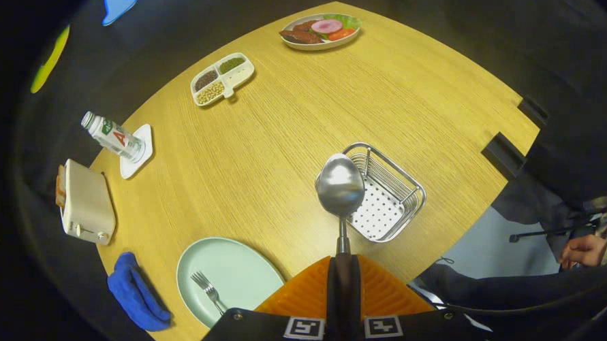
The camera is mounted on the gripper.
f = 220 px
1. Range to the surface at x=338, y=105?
~36.6 cm
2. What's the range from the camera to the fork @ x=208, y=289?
~27.0 cm
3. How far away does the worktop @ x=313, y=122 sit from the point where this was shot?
~36.1 cm
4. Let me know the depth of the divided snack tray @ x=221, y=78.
~46.8 cm
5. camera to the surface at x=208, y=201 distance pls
~34.2 cm
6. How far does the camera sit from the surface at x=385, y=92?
~35.9 cm
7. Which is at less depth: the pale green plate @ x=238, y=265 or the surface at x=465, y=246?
the pale green plate @ x=238, y=265
